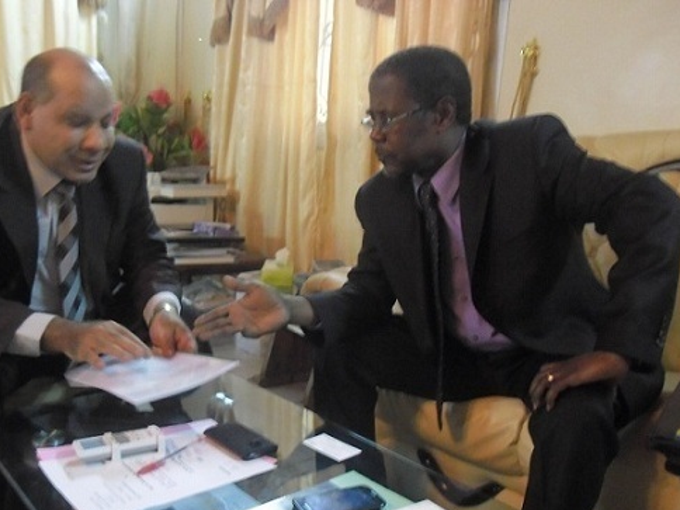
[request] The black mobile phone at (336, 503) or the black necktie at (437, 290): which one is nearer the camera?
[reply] the black mobile phone
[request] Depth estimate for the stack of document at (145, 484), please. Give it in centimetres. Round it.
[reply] 128 centimetres
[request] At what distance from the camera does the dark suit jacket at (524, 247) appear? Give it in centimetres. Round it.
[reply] 160 centimetres
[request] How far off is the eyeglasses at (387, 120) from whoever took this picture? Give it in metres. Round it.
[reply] 1.60 metres
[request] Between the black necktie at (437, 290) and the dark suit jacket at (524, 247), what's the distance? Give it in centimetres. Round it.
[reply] 16 centimetres
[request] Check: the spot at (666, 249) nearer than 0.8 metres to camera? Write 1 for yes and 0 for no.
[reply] 0
